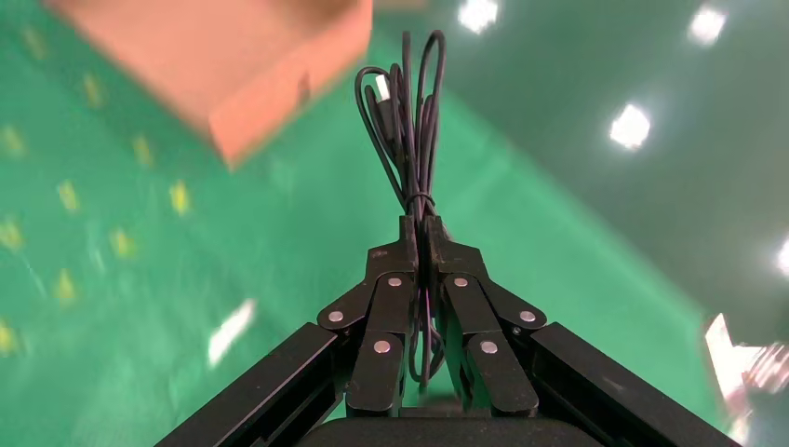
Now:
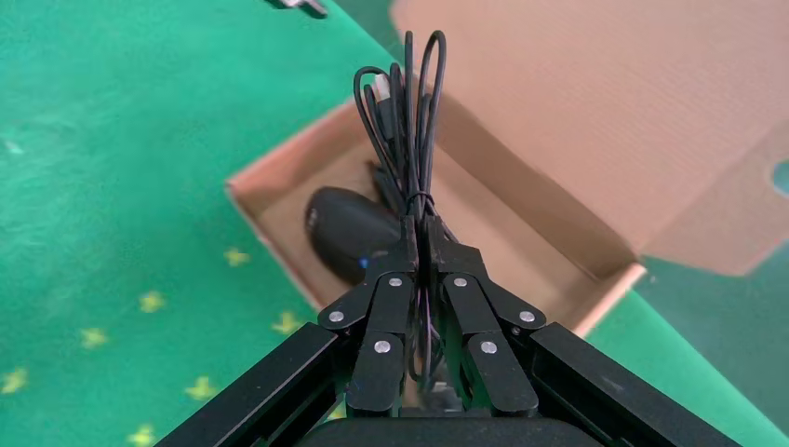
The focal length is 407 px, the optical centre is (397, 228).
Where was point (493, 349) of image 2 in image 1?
on the gripper
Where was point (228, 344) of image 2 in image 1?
[55, 119]
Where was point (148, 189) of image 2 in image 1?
out of view
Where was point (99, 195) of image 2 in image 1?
out of view
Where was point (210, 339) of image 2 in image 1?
[37, 116]
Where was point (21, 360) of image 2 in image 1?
out of view
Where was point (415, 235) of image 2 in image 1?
on the gripper
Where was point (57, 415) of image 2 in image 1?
out of view
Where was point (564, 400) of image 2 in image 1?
on the gripper
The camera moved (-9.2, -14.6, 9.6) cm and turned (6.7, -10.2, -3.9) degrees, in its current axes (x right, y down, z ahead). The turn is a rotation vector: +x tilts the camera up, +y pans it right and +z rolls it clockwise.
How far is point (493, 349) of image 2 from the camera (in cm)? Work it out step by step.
Match in image 1: it moves with the camera, so can't triangulate
Estimated depth ≈ 8.6 cm
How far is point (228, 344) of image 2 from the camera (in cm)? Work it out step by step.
Match in image 1: (55, 119)
Lens distortion: small
Without the rotation = (55, 119) rotated by (-6.7, 10.2, 3.9) degrees = (175, 161)
Shift in y = 161 − 344 = -183 px
Pixels from centre = 161 − 228 = -67 px
Depth = (focal length × move down − pixels from centre × move ahead) / shift = (407 × (-14.6) − (-67) × 9.6) / (-183) = (-5942.2 − (-643.2)) / (-183) = -5299 / (-183) = 29.0 cm
